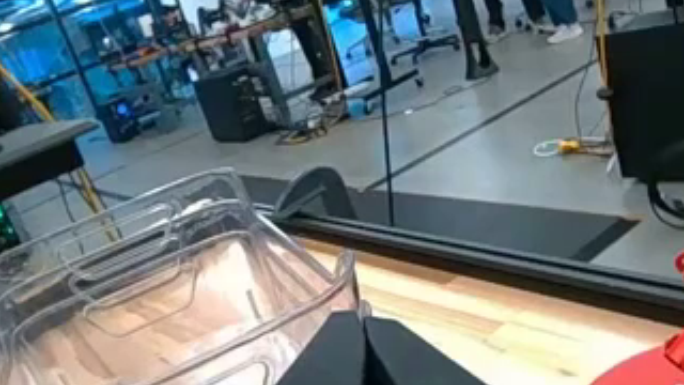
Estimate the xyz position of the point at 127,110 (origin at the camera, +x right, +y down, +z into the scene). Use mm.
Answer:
(-1744, -664, 5549)

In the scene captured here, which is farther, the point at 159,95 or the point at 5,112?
the point at 159,95

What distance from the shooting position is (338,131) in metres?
4.730

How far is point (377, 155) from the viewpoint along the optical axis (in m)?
3.932

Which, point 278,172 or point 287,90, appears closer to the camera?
point 278,172

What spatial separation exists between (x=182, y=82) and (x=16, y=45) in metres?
1.287

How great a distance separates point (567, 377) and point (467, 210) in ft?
8.157

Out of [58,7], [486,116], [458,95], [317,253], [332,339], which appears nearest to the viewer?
[332,339]

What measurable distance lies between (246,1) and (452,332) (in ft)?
15.991

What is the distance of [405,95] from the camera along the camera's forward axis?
5001 millimetres

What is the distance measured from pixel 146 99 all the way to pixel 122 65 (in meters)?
0.369

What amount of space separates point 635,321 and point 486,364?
0.306 ft

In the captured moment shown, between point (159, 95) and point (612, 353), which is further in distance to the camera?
point (159, 95)

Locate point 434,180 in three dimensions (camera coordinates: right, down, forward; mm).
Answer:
(429, -53, 3295)

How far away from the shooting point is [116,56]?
532.2 centimetres

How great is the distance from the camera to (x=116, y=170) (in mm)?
5085

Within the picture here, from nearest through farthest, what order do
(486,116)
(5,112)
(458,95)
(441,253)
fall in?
1. (441,253)
2. (5,112)
3. (486,116)
4. (458,95)

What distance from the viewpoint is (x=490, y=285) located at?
1.706 feet

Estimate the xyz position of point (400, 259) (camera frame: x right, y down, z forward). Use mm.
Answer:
(50, 59, 607)

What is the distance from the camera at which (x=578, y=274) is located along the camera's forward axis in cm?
47.1

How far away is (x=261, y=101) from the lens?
530.3cm

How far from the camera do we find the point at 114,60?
5.313 metres

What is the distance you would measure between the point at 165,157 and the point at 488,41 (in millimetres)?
2605
